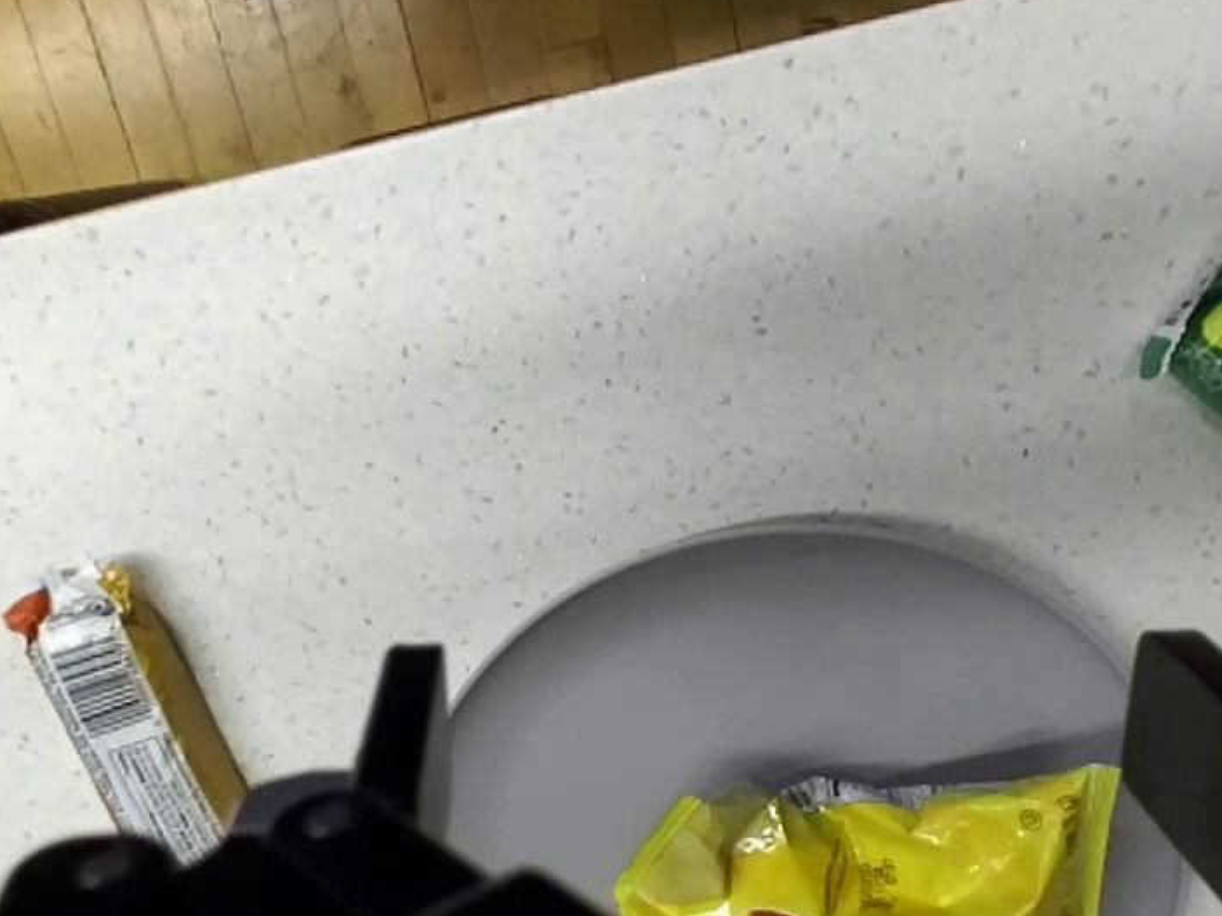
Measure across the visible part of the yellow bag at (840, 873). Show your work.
Actual size: about 14.9 cm
Opposite edges: (615, 890), (1104, 854)
Size in pixels = sqrt((1104 - 615)^2 + (890 - 854)^2) = 490 px
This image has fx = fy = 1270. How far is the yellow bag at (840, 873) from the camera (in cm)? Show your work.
Depth = focal length * actual size / size in pixels = 1270 * 14.9 / 490 = 38.6 cm
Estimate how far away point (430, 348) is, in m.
0.392
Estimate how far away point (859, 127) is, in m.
0.360
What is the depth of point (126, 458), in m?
0.412
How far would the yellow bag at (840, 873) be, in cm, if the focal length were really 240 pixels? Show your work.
Depth = focal length * actual size / size in pixels = 240 * 14.9 / 490 = 7.3 cm
